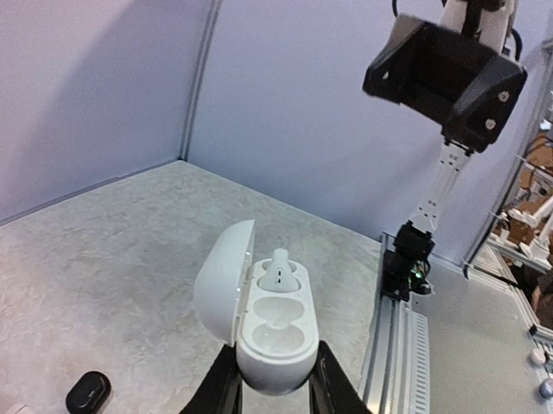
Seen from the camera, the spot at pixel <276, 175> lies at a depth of 92.7 cm.
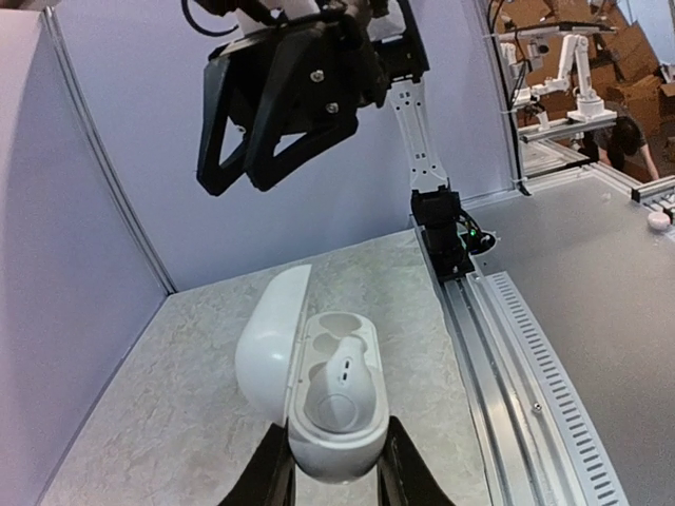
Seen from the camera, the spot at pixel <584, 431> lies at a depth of 28.3 cm.
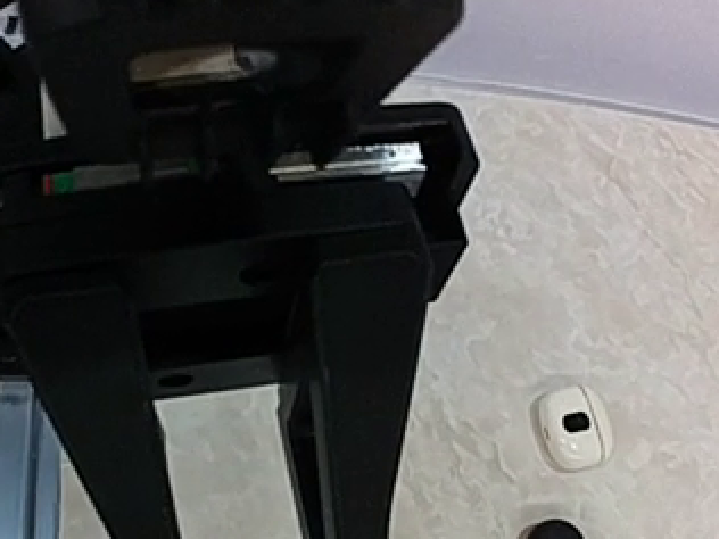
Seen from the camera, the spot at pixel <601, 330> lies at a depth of 53.4 cm.
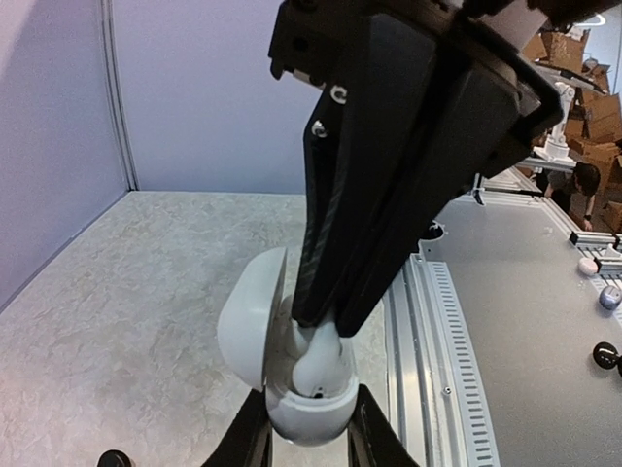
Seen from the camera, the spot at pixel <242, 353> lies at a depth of 7.1 cm.
